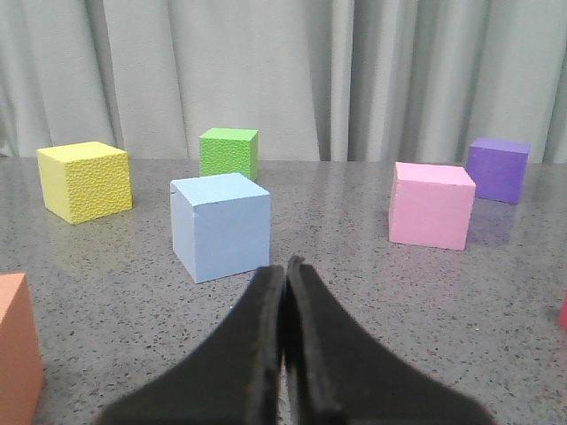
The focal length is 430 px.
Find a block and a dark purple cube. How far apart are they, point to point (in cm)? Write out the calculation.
Block: at (85, 176), depth ≈ 39.9 cm
Dark purple cube: at (497, 163), depth ≈ 49.3 cm
Gap in the image plane ≈ 42.2 cm
Depth gap = 49.3 - 39.9 = 9.4 cm
Straight-line distance = sqrt(gap in the image plane^2 + depth gap^2) = sqrt(42.2^2 + 9.4^2) = 43.2 cm
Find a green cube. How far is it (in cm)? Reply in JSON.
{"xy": [229, 150], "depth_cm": 49.9}
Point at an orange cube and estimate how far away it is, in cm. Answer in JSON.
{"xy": [20, 359], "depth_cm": 18.6}
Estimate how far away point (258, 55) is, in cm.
60.4
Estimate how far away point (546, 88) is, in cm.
64.7
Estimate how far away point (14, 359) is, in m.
0.178
